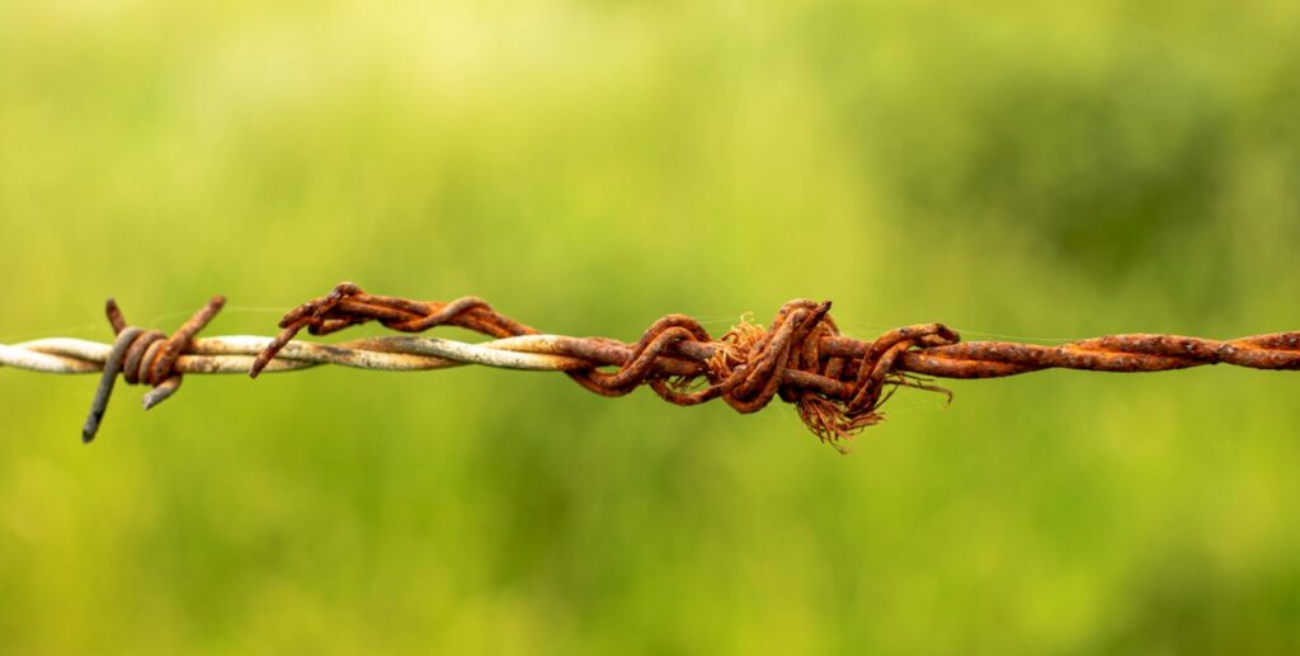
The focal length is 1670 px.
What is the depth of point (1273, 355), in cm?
22.1
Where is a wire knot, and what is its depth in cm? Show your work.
Position in the image: (682, 357)
Edges: (286, 315), (946, 392)
Span in the image = √((946 − 286)² + (392 − 315)²) = 664 px
Real span ≈ 9.4 cm
Depth = focal length × real span ÷ span in the image = 1670 × 9.4 ÷ 664 = 23.6 cm
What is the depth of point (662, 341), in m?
0.234
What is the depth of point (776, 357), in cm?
23.1
